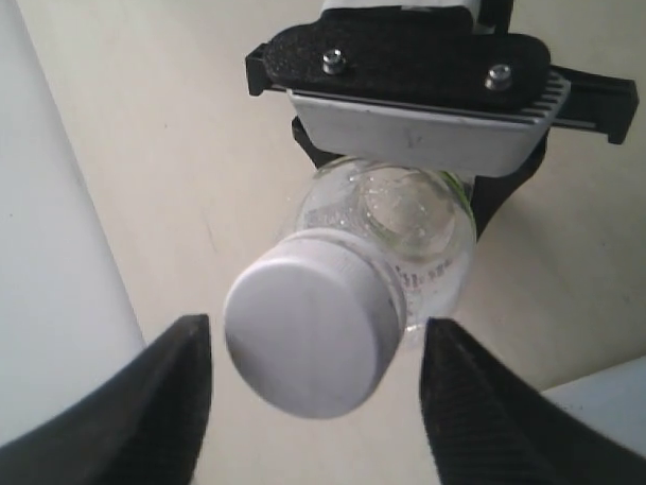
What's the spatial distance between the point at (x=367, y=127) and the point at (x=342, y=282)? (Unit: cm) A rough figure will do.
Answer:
The vector from the point at (x=367, y=127) to the point at (x=342, y=282) has a length of 6 centimetres.
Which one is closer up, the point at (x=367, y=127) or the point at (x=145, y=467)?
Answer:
Between the point at (x=145, y=467) and the point at (x=367, y=127), the nearer to the camera turns out to be the point at (x=145, y=467).
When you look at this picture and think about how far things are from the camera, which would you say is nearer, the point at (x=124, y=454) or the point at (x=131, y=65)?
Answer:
The point at (x=124, y=454) and the point at (x=131, y=65) differ in depth, and the closer of them is the point at (x=124, y=454).
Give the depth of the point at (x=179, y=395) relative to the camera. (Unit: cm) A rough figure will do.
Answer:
The depth of the point at (x=179, y=395) is 10 centimetres.
